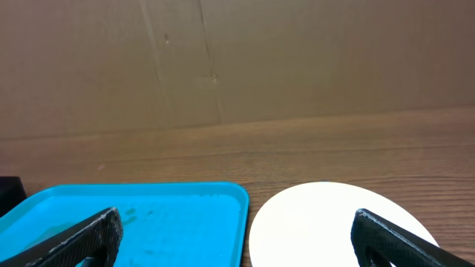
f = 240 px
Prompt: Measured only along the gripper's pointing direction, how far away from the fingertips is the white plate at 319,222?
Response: about 156 mm

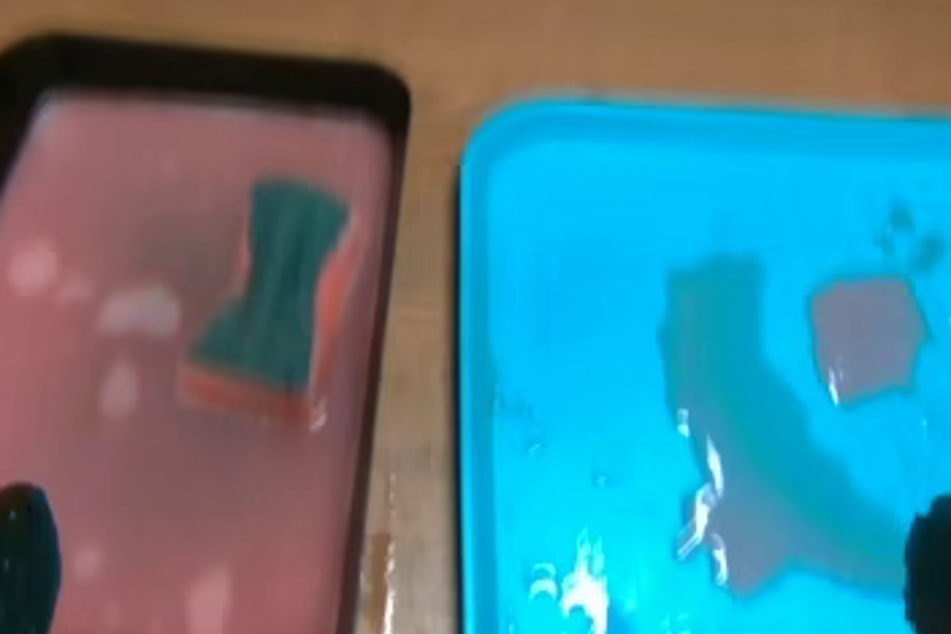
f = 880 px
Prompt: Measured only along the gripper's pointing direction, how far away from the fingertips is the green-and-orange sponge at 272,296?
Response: about 226 mm

